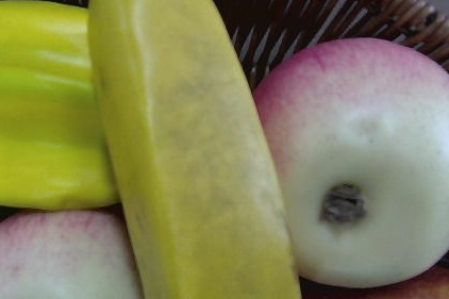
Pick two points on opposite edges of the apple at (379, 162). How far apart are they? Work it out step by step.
Real span ≈ 7.6 cm
Opposite edges: (347, 39), (409, 276)
Span in pixels = sqrt((409 - 347)^2 + (276 - 39)^2) = 245 px
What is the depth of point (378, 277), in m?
0.15
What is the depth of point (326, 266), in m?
0.15
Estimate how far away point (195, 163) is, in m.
0.10
